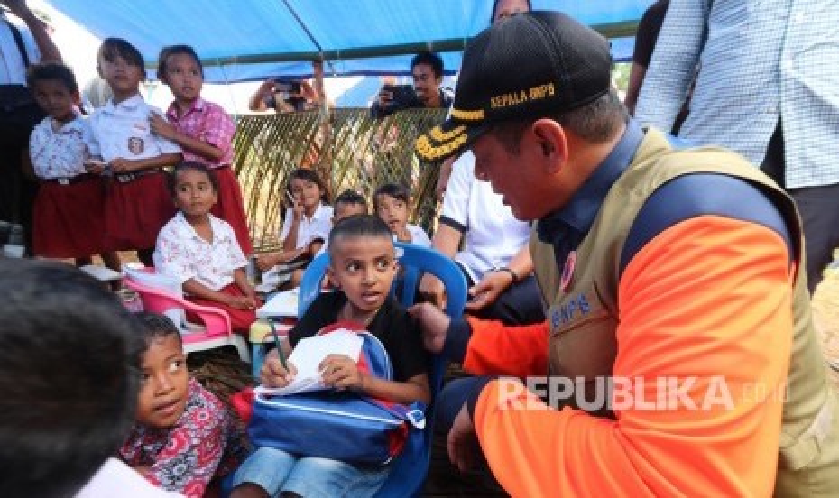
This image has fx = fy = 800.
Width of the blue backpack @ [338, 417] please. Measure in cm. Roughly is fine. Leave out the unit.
32
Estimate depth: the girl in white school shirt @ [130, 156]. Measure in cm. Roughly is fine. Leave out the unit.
281
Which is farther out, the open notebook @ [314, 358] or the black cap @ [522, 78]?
open notebook
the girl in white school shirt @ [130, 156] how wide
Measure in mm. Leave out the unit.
329
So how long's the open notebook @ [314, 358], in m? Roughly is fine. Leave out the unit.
0.21
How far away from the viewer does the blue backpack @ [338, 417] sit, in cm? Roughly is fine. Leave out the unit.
144
